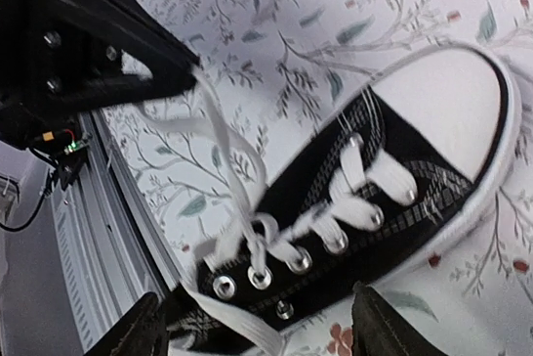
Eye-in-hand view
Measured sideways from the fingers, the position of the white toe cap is 3 in to the right.
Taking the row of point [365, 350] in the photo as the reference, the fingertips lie above it.
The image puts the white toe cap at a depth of 5 in.
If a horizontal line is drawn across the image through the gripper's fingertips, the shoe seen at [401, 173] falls above it.
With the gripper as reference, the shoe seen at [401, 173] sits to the right.
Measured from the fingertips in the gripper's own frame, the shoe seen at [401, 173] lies 2 in to the right, 1 in up and 1 in forward.
